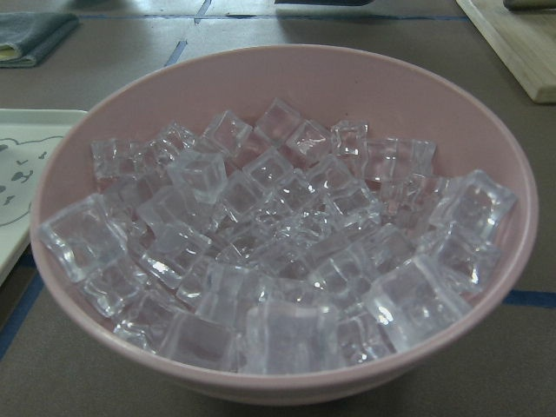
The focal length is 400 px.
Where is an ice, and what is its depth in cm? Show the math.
Position in the image: (290, 336)
Edge pixels: (246, 337), (335, 337)
Span in the image = 335 − 246 = 89 px
Actual span ≈ 2.9 cm
Depth = focal length × actual span / span in the image = 400 × 2.9 / 89 = 13.0 cm
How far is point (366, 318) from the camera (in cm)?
13.5
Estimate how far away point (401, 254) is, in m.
0.178
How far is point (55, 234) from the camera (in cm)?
14.5
